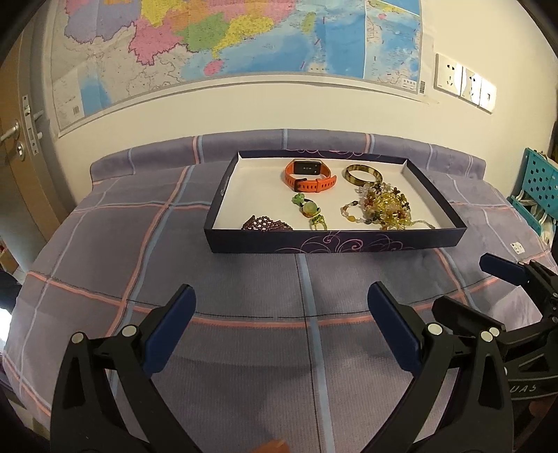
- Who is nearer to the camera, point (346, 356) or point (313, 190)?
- Point (346, 356).
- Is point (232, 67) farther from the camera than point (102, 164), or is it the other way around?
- Point (102, 164).
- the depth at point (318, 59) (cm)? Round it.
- 29 cm.
